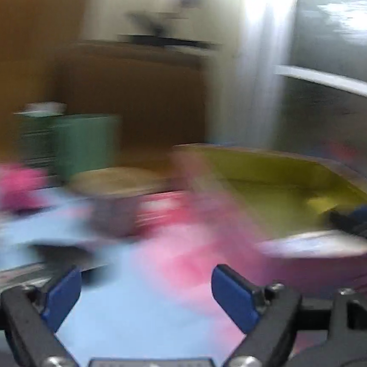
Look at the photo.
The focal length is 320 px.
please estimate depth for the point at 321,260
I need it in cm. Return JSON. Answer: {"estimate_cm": 23.8}
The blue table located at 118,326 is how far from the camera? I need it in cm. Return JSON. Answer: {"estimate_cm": 21.6}
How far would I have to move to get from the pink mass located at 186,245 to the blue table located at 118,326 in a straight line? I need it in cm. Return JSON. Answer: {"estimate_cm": 14.1}
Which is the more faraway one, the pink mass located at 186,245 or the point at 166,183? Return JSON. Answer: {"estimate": "point at 166,183"}
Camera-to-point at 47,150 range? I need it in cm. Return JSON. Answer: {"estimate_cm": 44.5}
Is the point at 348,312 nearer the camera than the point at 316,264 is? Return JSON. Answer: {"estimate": true}
